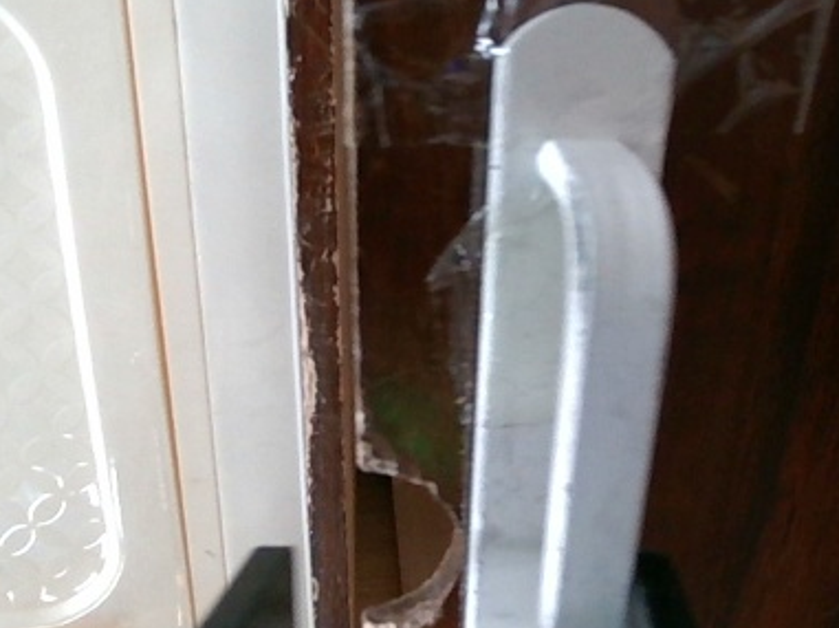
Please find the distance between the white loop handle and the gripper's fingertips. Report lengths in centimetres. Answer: ~4.6 cm.
